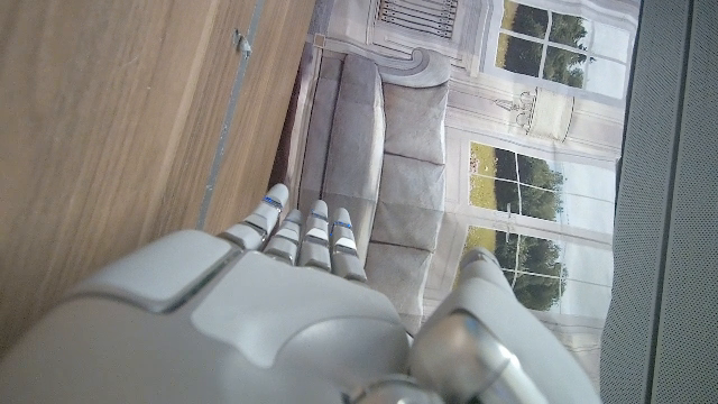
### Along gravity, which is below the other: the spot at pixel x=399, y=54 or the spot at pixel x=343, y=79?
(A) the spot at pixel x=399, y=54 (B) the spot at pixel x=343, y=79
B

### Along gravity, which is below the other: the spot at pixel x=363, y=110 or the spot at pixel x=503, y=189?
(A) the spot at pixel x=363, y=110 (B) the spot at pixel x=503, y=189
A

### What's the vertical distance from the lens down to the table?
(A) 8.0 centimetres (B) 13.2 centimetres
B

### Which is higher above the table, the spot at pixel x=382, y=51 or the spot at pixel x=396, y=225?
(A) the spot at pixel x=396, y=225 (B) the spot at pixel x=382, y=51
A

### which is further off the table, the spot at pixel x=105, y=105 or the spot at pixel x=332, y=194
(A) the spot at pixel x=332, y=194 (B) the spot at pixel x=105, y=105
A

